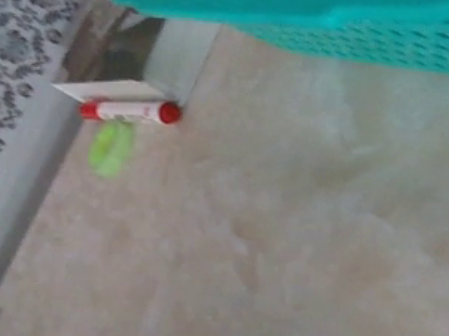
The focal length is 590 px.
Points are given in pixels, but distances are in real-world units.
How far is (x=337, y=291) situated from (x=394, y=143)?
74 mm

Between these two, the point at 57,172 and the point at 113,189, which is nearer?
the point at 113,189

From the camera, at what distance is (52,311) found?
17.72 inches

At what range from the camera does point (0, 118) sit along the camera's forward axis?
593 mm

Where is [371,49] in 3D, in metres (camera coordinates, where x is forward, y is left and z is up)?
(0.261, -0.065, 0.052)

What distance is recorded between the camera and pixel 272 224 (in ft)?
1.015

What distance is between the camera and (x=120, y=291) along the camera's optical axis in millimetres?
391

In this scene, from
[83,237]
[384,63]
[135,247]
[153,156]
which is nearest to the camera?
[384,63]

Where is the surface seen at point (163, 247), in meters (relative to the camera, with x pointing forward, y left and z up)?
(0.378, 0.039, -0.052)

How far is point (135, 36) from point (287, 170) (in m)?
0.189

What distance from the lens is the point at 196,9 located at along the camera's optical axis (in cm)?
23.9

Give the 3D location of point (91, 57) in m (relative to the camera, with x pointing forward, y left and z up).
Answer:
(0.502, 0.107, 0.088)

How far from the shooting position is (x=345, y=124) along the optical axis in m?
0.302

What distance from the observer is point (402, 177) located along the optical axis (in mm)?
260

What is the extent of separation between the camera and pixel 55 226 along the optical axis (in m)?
0.513

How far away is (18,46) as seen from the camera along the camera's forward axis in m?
0.590

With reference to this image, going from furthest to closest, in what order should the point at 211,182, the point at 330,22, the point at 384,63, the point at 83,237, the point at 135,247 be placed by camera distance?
the point at 83,237 > the point at 135,247 > the point at 211,182 > the point at 384,63 > the point at 330,22

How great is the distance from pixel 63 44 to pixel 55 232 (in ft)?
0.667

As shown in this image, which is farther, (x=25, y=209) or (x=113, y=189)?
(x=25, y=209)

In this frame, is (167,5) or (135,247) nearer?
(167,5)

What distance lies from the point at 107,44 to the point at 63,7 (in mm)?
147

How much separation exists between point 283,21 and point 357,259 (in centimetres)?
11.5

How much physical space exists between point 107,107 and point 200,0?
10.59 inches
